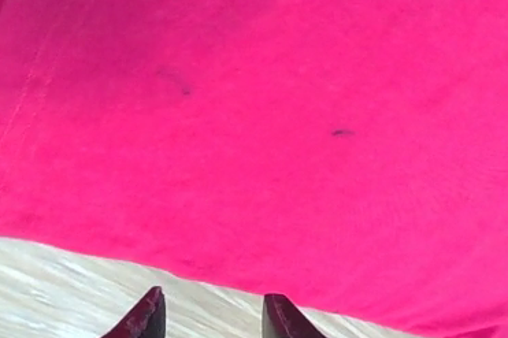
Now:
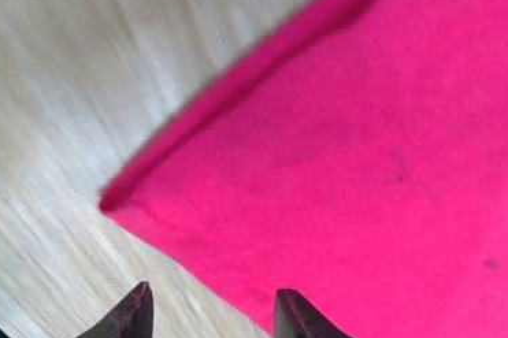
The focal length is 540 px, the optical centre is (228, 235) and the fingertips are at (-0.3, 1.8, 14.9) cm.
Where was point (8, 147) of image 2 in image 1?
out of view
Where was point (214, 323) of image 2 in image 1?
[106, 276]
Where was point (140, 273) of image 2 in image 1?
[5, 259]
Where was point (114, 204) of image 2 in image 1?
out of view
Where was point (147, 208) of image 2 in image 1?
out of view
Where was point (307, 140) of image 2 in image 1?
[65, 96]
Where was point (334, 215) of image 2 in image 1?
[145, 149]
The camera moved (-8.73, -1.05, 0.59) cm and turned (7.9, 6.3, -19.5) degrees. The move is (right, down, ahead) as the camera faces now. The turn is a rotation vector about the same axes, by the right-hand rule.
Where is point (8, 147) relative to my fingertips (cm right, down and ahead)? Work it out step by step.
In image 1: out of view, so can't triangulate
Depth ≈ 16.2 cm
Right of the camera = (x - centre x) * depth / focal length = (8 - 228) * 16.2 / 540 = -6.6 cm
Down from the camera = (y - centre y) * depth / focal length = (147 - 235) * 16.2 / 540 = -2.6 cm
From the fingertips = (right, down, depth) - fingertips = (-6.6, -2.6, 16.2) - (-0.3, 1.8, 14.9) = (-6.3, -4.4, 1.3) cm
Between the fingers? no
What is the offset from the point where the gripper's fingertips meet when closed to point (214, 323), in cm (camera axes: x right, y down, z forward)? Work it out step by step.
In image 1: (106, 276)
Lens distortion: small
With the camera's turn undone = (106, 276) rotated by (-7.9, -6.3, 19.5) degrees = (20, 297)
Disparity in x = 20 - 214 = -194 px
Pixels from centre = 20 - 228 = -208 px
Depth = (focal length * move right - pixels from centre * move ahead) / disparity = (540 * (-8.73) - (-208) * 0.59) / (-194) = (-4714.2 - (-122.72)) / (-194) = -4591.48 / (-194) = 23.7 cm
Right of the camera = (x - centre x) * depth / focal length = (214 - 228) * 23.7 / 540 = -0.6 cm
Down from the camera = (y - centre y) * depth / focal length = (323 - 235) * 23.7 / 540 = 3.9 cm
From the fingertips = (right, down, depth) - fingertips = (-0.6, 3.9, 23.7) - (-0.3, 1.8, 14.9) = (-0.3, 2.1, 8.8) cm
Between the fingers? no
